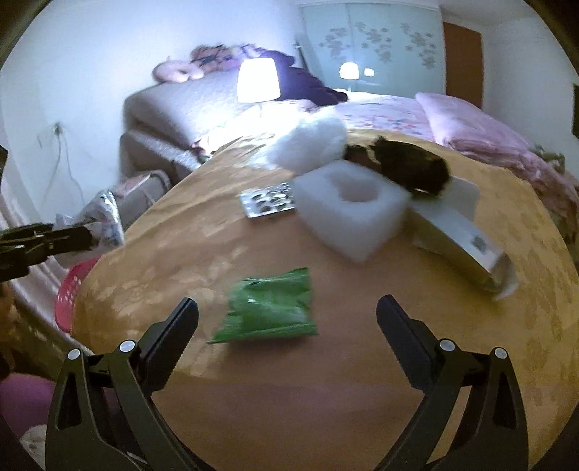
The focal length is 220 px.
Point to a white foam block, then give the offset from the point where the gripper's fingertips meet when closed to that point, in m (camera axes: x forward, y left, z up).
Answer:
(350, 206), offset (0.014, -0.041, 0.057)

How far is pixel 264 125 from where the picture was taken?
1008 millimetres

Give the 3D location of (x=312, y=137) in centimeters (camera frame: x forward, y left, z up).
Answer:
(19.5, -2.3, 9.5)

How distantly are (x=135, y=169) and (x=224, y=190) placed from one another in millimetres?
1181

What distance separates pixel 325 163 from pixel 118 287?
228 mm

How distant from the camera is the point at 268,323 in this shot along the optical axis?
0.116 meters

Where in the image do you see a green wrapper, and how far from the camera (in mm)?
[269,308], 121 mm

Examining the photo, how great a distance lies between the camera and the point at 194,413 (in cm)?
8.9

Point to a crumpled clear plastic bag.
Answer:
(307, 142)

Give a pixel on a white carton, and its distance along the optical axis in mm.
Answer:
(459, 235), 123 mm

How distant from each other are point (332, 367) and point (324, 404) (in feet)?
0.073

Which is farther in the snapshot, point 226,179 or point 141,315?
point 226,179

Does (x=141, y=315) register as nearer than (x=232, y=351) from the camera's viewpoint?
No

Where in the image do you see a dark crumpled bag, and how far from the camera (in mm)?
(409, 167), 144 mm

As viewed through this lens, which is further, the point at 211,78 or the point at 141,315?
the point at 211,78

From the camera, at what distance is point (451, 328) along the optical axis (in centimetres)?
10.8

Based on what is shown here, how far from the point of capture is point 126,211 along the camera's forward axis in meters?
0.769

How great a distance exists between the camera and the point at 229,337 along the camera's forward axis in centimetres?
11.4

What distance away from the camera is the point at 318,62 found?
8.935ft

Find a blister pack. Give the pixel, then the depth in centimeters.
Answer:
(269,203), 21.8 centimeters

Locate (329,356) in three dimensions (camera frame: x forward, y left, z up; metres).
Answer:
(0.112, -0.024, -0.067)

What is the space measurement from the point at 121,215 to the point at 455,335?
41.51 inches

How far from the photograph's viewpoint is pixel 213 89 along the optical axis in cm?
108.9
